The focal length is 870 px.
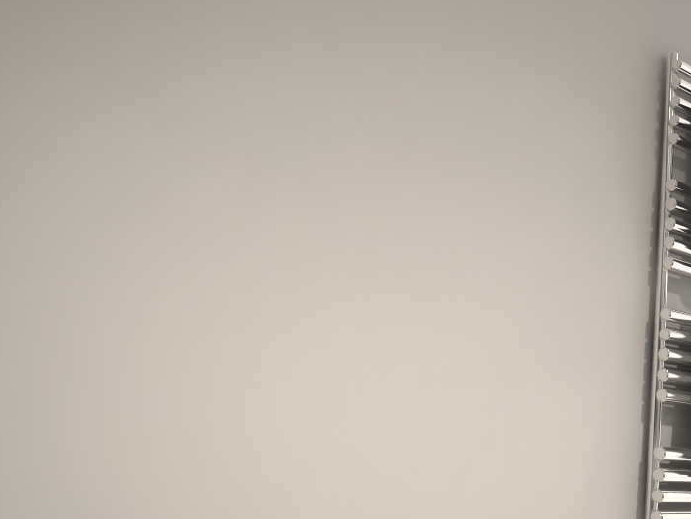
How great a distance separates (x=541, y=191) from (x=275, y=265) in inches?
20.5

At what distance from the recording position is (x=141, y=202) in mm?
937

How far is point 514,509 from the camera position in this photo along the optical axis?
1.29 m

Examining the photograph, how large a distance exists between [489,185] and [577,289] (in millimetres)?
256

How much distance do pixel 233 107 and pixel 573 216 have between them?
0.65m

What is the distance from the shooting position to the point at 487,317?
4.18 ft

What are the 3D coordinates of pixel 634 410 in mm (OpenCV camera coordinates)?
(492, 257, 1495)

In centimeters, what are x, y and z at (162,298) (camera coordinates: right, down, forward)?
(-20, 4, 95)

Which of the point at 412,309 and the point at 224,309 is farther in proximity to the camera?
the point at 412,309

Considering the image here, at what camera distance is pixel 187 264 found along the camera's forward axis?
3.18ft

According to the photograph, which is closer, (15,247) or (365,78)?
(15,247)

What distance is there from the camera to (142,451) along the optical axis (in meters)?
0.92

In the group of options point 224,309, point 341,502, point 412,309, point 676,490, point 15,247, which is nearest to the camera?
point 15,247

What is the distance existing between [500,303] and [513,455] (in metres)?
0.23

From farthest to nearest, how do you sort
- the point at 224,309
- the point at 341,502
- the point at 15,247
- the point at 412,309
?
the point at 412,309 → the point at 341,502 → the point at 224,309 → the point at 15,247

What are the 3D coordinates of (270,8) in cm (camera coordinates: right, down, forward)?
(-9, -31, 106)

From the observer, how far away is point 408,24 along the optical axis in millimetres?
1204

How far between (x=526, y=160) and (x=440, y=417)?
43 cm

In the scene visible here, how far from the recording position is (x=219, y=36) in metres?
1.01

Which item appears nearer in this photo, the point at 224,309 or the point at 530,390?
the point at 224,309

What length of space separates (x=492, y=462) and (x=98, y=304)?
25.4 inches

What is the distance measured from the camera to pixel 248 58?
103 cm

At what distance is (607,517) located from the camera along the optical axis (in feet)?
4.70
